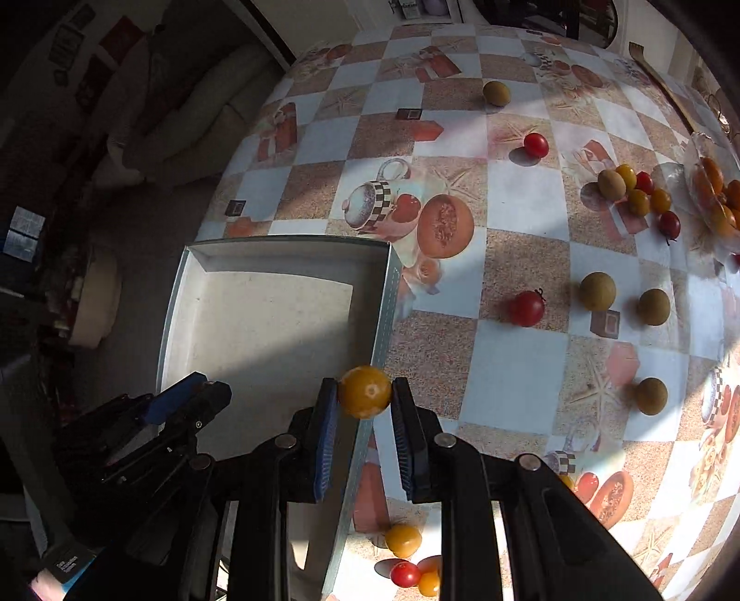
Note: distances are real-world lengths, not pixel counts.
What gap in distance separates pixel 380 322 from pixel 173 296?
20.9 centimetres

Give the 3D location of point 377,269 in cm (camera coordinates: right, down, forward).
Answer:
(1.0, -3.3, 20.0)

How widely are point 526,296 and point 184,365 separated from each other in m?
0.309

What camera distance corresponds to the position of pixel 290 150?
0.876 feet

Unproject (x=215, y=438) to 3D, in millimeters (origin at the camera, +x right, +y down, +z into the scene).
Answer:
(-137, 115, 223)

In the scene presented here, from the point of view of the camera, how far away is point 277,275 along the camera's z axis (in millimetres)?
231

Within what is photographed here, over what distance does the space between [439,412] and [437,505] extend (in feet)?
0.221

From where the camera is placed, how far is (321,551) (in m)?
0.171

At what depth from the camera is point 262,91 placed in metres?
0.761

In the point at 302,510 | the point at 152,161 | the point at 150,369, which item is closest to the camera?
the point at 302,510

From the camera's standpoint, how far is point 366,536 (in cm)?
16.7

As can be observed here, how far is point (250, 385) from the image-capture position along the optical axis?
219 millimetres

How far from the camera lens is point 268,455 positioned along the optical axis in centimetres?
7.0

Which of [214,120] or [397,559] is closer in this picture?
[397,559]

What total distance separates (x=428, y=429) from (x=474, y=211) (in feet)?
0.534

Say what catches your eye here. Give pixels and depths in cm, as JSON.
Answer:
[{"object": "yellow tomato", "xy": [364, 392], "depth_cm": 11.0}]

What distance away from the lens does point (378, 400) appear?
0.110 m
